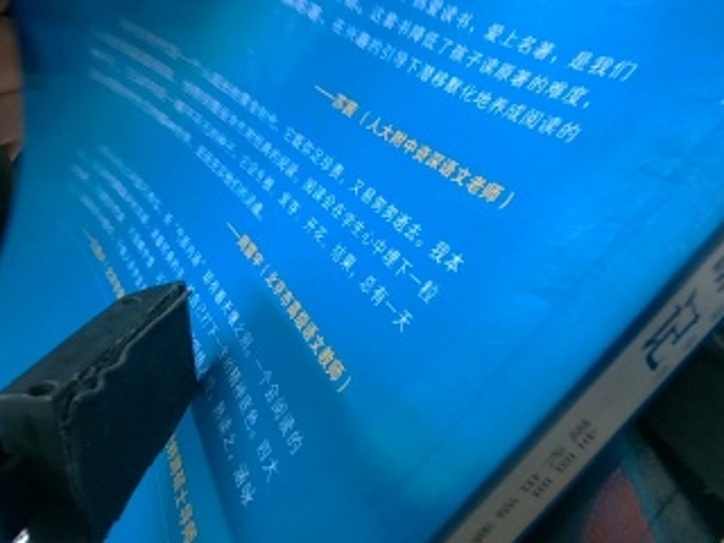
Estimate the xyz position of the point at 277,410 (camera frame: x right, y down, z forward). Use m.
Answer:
(-0.014, 0.023, 0.083)

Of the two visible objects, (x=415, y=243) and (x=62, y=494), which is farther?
(x=415, y=243)

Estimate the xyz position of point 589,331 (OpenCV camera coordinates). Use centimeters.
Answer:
(2.9, 0.8, 6.2)

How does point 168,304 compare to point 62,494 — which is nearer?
point 62,494

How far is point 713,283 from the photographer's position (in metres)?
0.060

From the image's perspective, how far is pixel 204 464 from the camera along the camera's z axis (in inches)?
3.42

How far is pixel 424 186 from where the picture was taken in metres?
0.089

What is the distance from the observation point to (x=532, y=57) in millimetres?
87

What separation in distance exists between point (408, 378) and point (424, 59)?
0.216 feet

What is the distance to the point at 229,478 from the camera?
82 millimetres

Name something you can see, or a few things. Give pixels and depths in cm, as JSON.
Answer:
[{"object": "blue cover", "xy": [401, 227], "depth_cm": 8.7}]

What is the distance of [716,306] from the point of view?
0.204 ft

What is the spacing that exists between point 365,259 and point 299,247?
0.055 ft

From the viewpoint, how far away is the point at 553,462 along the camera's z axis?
63mm

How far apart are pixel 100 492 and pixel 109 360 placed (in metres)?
0.017

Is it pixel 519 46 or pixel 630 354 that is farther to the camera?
pixel 519 46

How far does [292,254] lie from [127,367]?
0.038 meters

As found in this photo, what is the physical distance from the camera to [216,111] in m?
0.148
